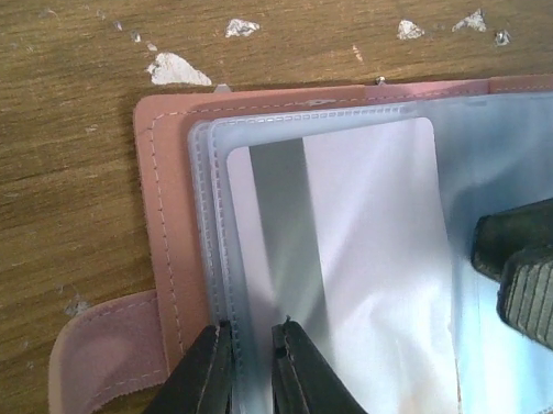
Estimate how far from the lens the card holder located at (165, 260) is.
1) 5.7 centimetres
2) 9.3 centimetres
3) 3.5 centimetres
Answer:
2
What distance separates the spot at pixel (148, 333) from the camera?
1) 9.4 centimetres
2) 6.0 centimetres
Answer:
1
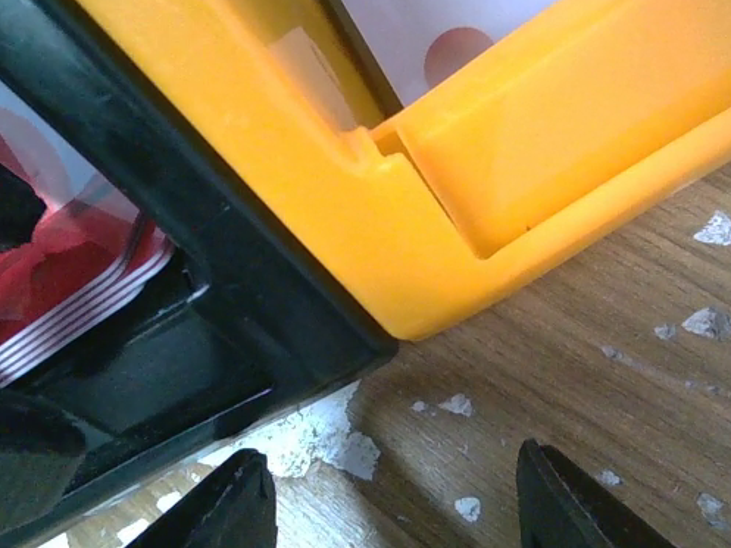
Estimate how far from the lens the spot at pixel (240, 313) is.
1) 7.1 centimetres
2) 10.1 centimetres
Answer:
1
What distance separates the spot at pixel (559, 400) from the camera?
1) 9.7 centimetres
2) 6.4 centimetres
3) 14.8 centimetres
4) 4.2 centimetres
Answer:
1
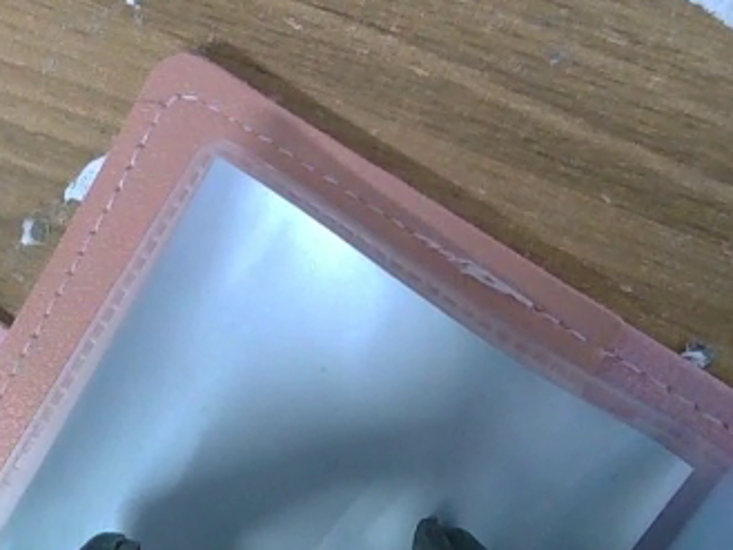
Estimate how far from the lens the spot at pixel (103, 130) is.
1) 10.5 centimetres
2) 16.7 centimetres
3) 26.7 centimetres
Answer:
1
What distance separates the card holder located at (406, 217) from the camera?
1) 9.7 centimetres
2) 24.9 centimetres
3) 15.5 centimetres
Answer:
1
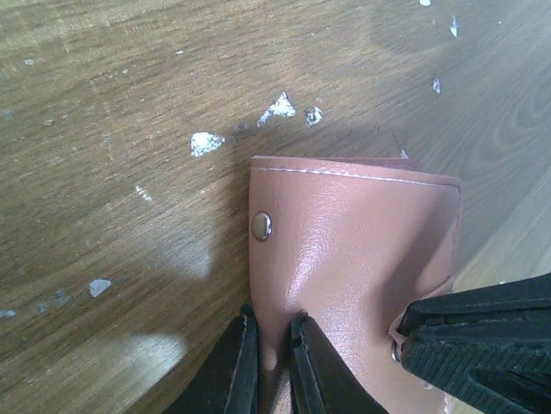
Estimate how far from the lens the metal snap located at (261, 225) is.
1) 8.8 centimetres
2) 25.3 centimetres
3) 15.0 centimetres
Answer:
1
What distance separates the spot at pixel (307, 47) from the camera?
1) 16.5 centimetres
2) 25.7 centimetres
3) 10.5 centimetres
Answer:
3
